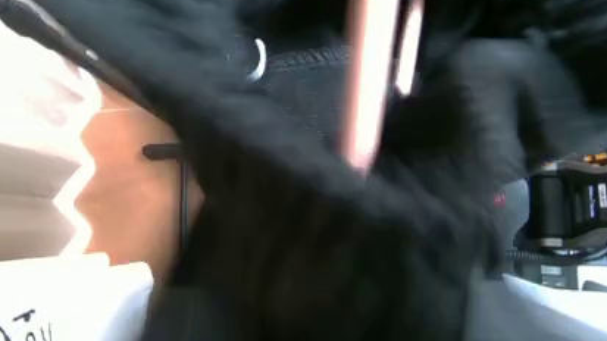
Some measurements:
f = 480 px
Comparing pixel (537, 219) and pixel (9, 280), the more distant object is pixel (537, 219).
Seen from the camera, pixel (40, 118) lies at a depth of 1125 mm.
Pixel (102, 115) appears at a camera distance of 1371 mm.
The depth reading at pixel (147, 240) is 1281 mm.
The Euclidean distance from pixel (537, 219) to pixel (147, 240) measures 956 mm.
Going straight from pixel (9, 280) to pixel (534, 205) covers 953 mm.
